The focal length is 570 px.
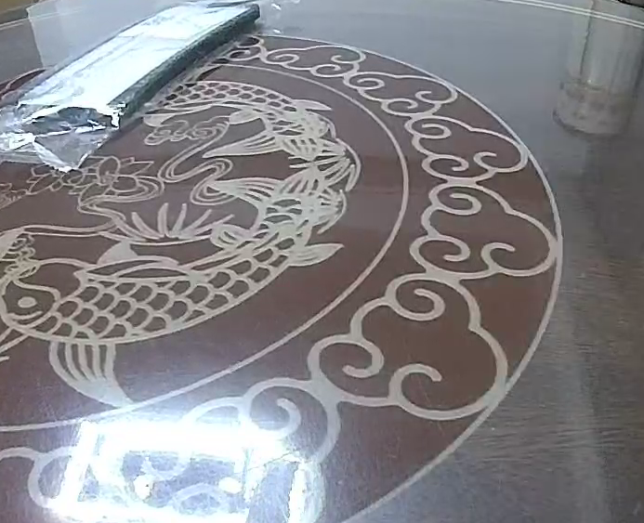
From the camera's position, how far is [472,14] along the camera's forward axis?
37.9cm

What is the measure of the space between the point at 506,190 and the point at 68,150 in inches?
7.25

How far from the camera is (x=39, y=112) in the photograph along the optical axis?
252 millimetres

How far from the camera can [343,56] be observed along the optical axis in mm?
308

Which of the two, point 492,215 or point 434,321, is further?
point 492,215

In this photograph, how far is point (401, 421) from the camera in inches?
5.32

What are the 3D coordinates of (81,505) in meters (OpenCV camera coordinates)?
(-0.057, 0.056, 0.118)

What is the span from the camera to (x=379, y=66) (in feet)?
0.970

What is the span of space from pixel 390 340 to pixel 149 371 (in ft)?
0.217

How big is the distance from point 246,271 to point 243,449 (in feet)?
0.204

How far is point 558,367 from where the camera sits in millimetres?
147

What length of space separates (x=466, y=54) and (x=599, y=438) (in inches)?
9.79

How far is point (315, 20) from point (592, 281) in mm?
266

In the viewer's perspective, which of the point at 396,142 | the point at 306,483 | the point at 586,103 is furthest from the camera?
the point at 586,103

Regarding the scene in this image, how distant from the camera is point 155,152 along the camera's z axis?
0.234 meters

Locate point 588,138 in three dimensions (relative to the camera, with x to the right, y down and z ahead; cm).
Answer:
(12.3, -6.1, 24.3)

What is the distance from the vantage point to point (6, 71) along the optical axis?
348mm

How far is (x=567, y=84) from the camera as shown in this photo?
0.950ft

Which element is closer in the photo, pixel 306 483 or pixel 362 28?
pixel 306 483

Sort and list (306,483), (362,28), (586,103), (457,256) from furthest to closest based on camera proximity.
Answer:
(362,28)
(586,103)
(457,256)
(306,483)

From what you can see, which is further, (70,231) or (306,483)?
(70,231)

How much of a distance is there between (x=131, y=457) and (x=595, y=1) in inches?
20.75

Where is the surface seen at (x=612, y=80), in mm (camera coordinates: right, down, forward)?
(173, -116, 302)
